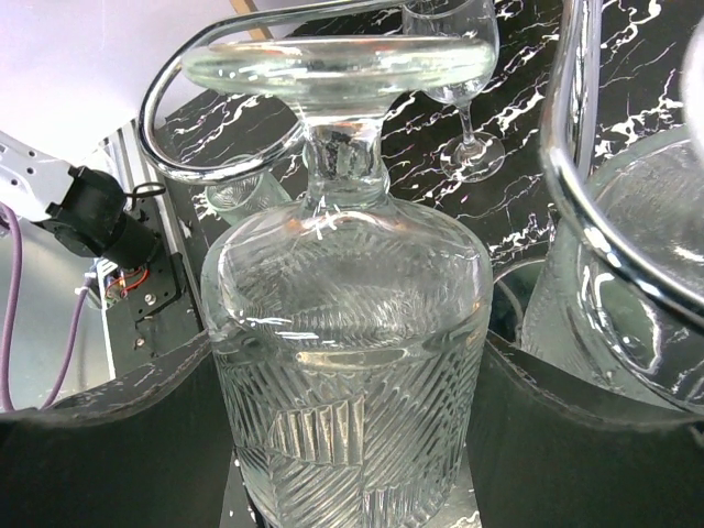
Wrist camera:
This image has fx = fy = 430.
viewer distance to the surface at 323,398 = 3.5 inches
lens-to-surface at 58,43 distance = 24.6 inches
distant one of the surface at 473,420, the surface at 248,329 = the surface at 473,420
lens-to-surface at 74,308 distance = 23.4 inches
the surface at 455,26 depth from viewpoint = 12.4 inches
